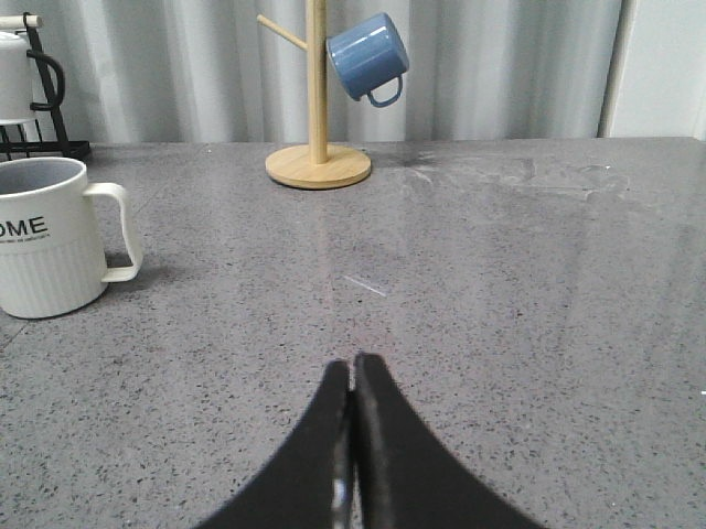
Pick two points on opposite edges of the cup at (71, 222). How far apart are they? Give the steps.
Actual size ≈ 11.0 cm
Opposite edges: (71, 159), (71, 310)
Size in pixels = 310 - 159 = 151 px
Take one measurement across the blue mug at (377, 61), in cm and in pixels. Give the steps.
Actual size ≈ 7.3 cm
Opposite edges: (341, 80), (403, 49)
Size in pixels = sqrt((403 - 341)^2 + (80 - 49)^2) = 69 px
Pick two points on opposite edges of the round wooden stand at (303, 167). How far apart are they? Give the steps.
Actual size ≈ 12.3 cm
Opposite edges: (266, 169), (371, 165)
Size in pixels = sqrt((371 - 266)^2 + (169 - 165)^2) = 105 px
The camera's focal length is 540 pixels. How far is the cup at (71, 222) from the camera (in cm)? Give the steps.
Distance from the camera = focal length * actual size / size in pixels = 540 * 11.0 / 151 = 39.3 cm
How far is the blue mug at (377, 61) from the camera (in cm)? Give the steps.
Distance from the camera = focal length * actual size / size in pixels = 540 * 7.3 / 69 = 57.1 cm
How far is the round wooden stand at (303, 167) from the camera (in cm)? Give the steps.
Distance from the camera = focal length * actual size / size in pixels = 540 * 12.3 / 105 = 63.3 cm
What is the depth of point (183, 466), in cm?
27.4
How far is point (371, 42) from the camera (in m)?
0.559
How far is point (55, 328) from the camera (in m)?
0.381
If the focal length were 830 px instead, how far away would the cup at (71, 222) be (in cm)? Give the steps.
Distance from the camera = focal length * actual size / size in pixels = 830 * 11.0 / 151 = 60.5 cm
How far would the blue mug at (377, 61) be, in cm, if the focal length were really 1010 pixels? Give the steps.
Distance from the camera = focal length * actual size / size in pixels = 1010 * 7.3 / 69 = 106.9 cm
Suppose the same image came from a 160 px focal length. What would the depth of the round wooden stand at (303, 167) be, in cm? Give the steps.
Distance from the camera = focal length * actual size / size in pixels = 160 * 12.3 / 105 = 18.7 cm
